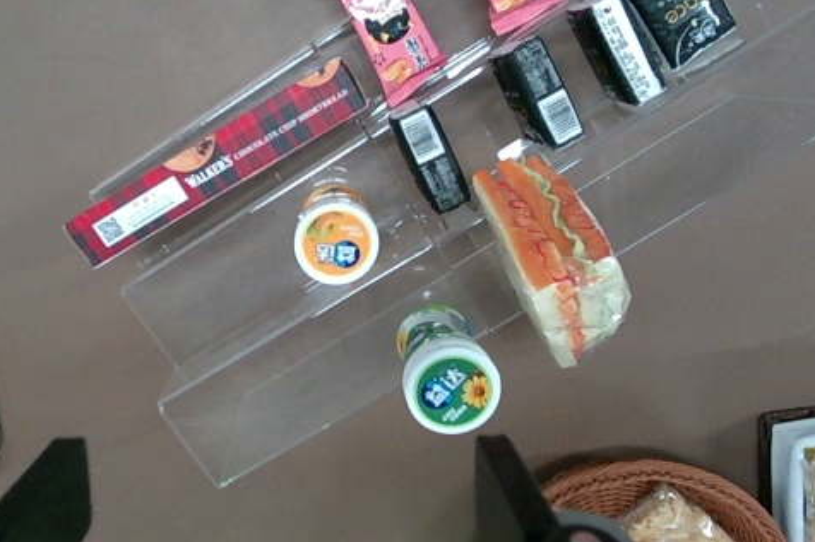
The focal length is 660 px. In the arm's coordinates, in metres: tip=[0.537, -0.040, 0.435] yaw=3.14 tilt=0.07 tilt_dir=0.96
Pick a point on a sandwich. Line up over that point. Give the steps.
Sandwich: pixel (564, 267)
Where the gripper would land: (332, 222)
Gap right in the image: about 0.126 m
Gap up in the image: about -0.013 m
Image right, in the arm's axes = (cos(yaw), sin(yaw)) = (cos(3.14), sin(3.14)) = (-1.000, 0.002)
Image up, in the arm's axes = (-sin(yaw), cos(yaw)) = (-0.002, -1.000)
Move = gap right * image right + gap up * image up = 0.126 * (-1.000, 0.002) + (-0.013) * (-0.002, -1.000) = (-0.126, 0.013) m
Goal = tip + move = (0.537, -0.040) + (-0.126, 0.013) = (0.411, -0.027) m
Length of the move = sqrt((-0.126)^2 + 0.013^2) = 0.127 m
Lined up before moving (within 0.02 m)? 0.127 >= 0.02, so no
